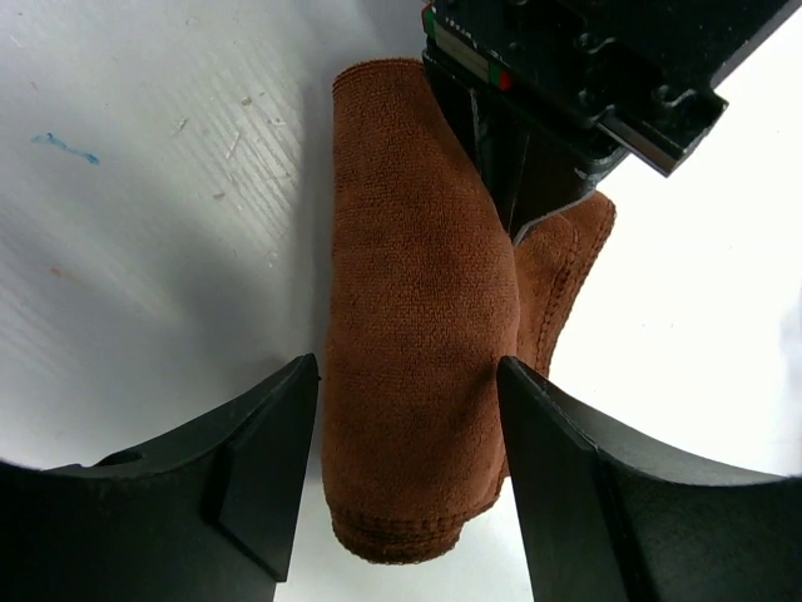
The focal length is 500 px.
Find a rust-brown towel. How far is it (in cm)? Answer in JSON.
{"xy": [424, 287], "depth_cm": 15.5}
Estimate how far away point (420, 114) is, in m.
0.15
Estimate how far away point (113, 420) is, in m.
0.17
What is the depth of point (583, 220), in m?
0.22
